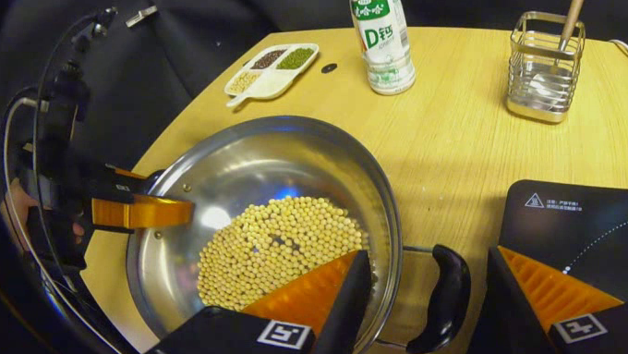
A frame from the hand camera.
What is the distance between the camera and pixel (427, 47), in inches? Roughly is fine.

17 in

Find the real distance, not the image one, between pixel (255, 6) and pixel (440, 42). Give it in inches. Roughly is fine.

19 in

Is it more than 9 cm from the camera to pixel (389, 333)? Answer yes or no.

yes

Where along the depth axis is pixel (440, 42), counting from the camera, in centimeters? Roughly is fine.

42 cm

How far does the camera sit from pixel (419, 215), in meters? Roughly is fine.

0.26 m

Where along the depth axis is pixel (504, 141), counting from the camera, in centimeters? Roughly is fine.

26 cm

